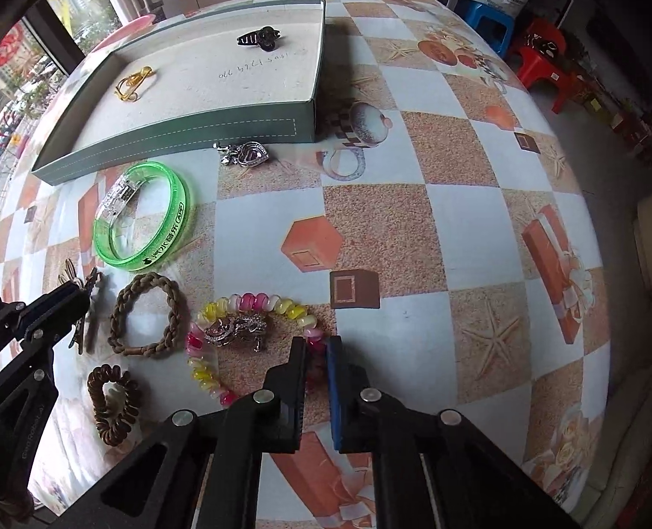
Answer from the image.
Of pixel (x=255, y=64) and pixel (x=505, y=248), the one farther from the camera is pixel (x=255, y=64).
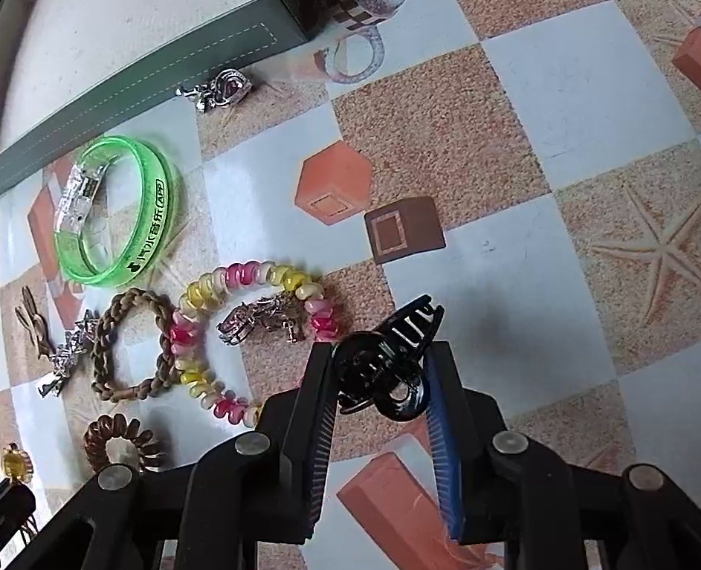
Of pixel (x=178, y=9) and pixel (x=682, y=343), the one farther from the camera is pixel (x=178, y=9).
